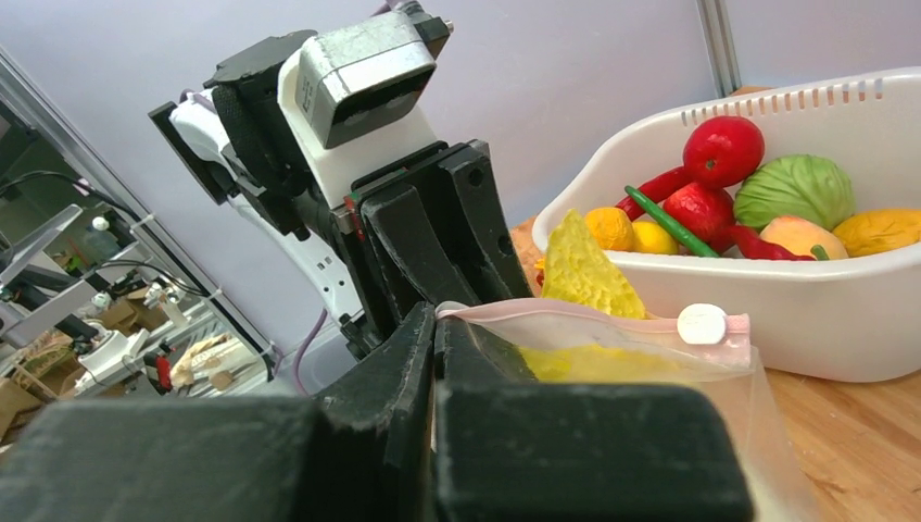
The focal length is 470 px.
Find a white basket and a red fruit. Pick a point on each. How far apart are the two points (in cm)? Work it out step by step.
White basket: pixel (833, 309), depth ≈ 31.1 cm
Red fruit: pixel (723, 147), depth ≈ 48.5 cm
Difference across the image ≈ 15.3 cm
Depth difference = 48.5 - 31.1 = 17.4 cm
Straight-line distance = √(difference across the image² + depth difference²) = √(15.3² + 17.4²) = 23.2 cm
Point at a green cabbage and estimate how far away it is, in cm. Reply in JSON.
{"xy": [797, 187], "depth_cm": 44.8}
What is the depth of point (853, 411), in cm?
35.3
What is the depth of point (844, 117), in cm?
45.1
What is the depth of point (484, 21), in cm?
75.4
